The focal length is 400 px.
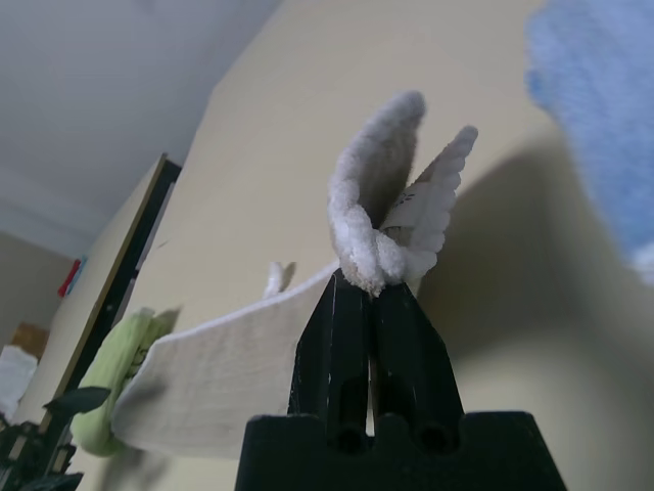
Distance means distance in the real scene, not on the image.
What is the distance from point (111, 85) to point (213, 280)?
118.3cm

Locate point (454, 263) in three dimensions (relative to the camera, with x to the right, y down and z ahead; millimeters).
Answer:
(67, 9, 209)

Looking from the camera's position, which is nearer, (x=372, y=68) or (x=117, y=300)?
(x=372, y=68)

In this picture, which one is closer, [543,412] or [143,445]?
[543,412]

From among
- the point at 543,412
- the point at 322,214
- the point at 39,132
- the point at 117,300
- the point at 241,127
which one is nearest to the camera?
the point at 543,412

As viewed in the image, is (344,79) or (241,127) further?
(241,127)

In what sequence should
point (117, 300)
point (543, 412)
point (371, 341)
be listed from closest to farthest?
point (371, 341) < point (543, 412) < point (117, 300)

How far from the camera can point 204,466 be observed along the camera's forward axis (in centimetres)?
29.9

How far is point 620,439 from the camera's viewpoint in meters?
0.125

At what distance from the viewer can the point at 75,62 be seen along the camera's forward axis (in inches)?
49.88

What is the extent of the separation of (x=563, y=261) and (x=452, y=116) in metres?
0.141

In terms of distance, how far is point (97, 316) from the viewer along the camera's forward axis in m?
1.045

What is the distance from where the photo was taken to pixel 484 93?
253 mm

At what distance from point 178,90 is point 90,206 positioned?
0.878 meters

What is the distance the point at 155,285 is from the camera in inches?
27.06

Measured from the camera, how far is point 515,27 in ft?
0.860

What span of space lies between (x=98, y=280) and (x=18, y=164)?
89.0 cm

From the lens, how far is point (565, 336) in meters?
0.151

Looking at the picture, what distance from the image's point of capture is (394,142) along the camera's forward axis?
136mm

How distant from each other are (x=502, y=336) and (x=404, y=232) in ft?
0.260

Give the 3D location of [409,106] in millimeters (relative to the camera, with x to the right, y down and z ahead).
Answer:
(29, -47, 135)

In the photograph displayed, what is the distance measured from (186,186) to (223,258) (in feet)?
1.671

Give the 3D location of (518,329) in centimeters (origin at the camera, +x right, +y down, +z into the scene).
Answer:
(8.0, 3.4, 16.6)
